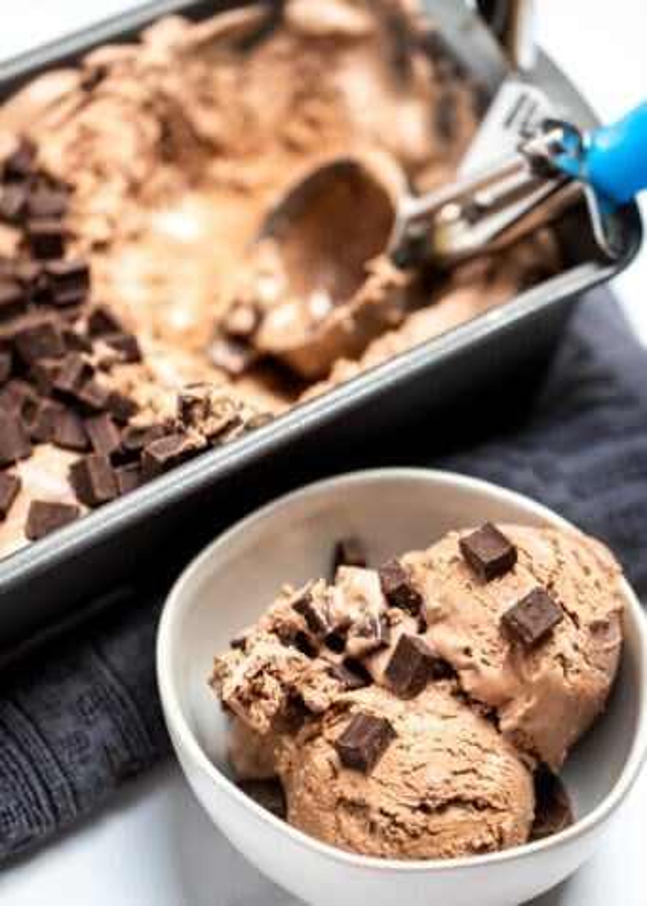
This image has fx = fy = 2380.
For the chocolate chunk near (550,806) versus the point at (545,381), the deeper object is the point at (545,381).
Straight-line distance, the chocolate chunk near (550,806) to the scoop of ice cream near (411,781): 4.1 cm.
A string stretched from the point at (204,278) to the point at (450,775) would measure 18.6 cm.
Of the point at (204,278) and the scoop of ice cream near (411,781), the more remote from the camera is the point at (204,278).
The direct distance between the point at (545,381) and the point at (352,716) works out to 14.7 cm.
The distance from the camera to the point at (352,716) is 52.6 cm.
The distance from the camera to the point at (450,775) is 51.7 cm.
